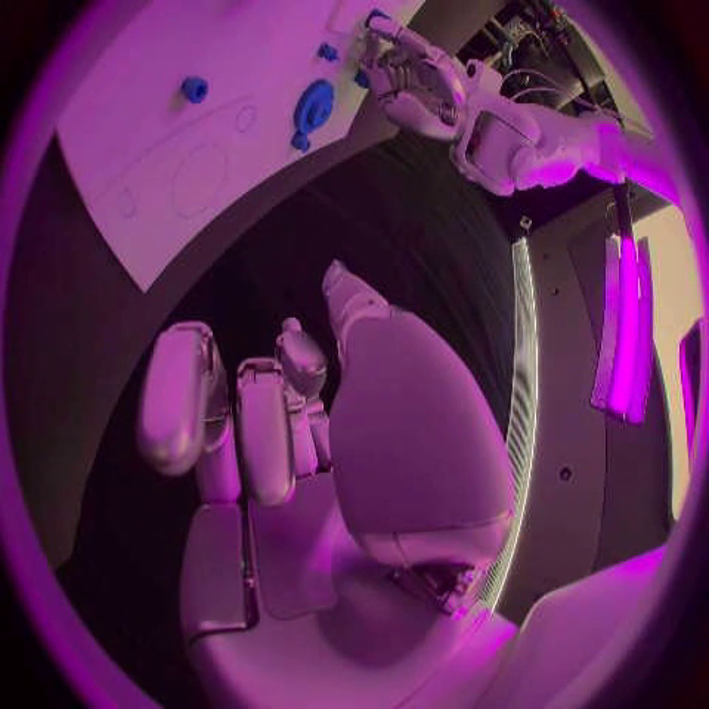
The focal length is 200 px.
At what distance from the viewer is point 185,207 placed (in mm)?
133

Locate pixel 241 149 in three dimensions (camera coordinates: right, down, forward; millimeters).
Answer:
(-113, -170, 148)

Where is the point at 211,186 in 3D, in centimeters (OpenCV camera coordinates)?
(-14.2, -13.8, 14.9)

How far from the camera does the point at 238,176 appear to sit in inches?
6.87

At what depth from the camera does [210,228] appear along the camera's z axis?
21.1 centimetres

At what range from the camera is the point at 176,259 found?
0.565 ft

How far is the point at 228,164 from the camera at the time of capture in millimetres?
147

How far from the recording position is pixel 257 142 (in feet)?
0.521

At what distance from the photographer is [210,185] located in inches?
5.74

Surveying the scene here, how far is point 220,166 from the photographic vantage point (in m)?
0.140

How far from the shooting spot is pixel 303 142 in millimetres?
205
